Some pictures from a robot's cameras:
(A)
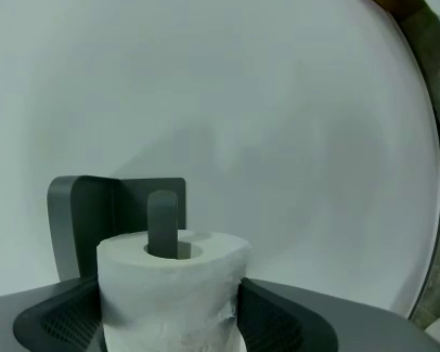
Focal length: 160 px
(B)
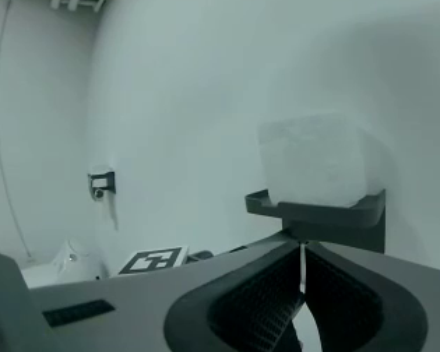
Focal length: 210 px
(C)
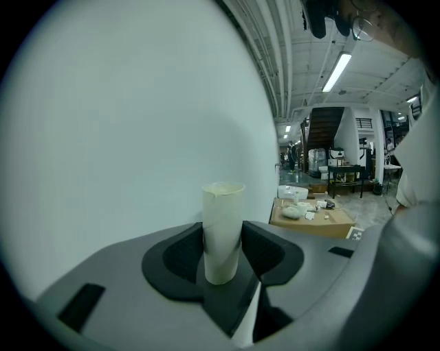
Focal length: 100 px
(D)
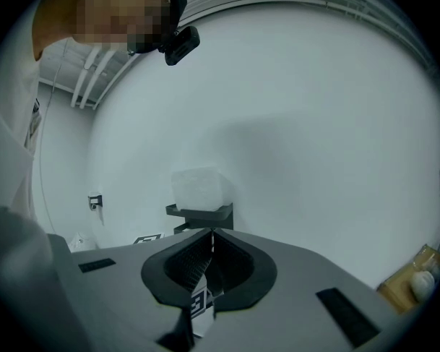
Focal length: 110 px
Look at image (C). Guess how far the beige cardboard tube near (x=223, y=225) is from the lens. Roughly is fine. 0.08 metres
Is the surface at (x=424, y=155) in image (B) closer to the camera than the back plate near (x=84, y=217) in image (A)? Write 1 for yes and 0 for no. 0
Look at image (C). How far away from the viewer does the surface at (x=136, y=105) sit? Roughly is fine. 0.07 metres
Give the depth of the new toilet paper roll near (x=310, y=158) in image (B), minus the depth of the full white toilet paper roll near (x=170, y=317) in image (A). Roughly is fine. 0.15 metres
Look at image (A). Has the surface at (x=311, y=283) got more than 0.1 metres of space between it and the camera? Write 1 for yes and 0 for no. 1
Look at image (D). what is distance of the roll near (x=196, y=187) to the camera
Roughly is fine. 0.24 metres
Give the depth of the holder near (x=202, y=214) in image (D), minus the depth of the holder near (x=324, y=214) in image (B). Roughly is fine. 0.04 metres
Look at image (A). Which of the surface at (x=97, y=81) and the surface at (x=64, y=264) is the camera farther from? the surface at (x=97, y=81)
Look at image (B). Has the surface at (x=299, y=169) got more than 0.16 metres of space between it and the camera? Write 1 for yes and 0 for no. 1
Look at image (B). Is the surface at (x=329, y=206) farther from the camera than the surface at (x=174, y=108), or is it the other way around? the surface at (x=174, y=108)
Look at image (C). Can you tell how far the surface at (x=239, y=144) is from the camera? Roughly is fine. 0.27 metres
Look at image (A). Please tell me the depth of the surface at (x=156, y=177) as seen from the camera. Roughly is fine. 0.17 metres
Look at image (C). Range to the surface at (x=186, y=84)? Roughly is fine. 0.11 metres
